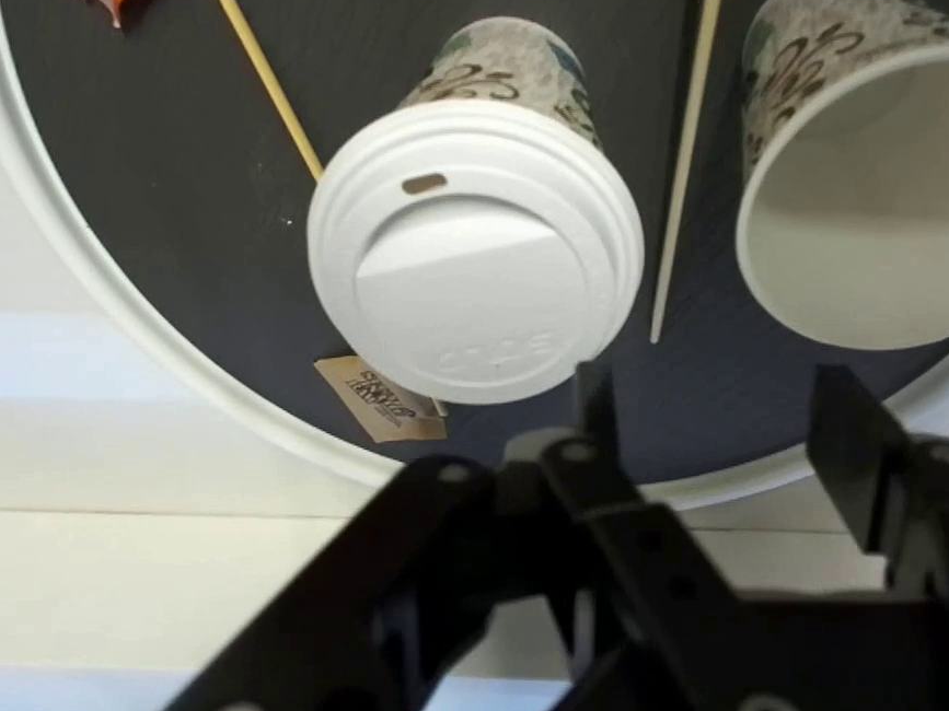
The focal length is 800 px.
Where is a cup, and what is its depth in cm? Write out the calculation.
Pixel: (474, 226)
Edge pixels: (379, 118), (608, 343)
Apparent size = √((608 - 379)² + (343 - 118)²) = 321 px
True size ≈ 8.6 cm
Distance = focal length × true size / apparent size = 800 × 8.6 / 321 = 21.4 cm
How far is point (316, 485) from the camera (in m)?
0.50
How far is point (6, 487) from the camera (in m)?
0.51
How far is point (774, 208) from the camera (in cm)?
24.9
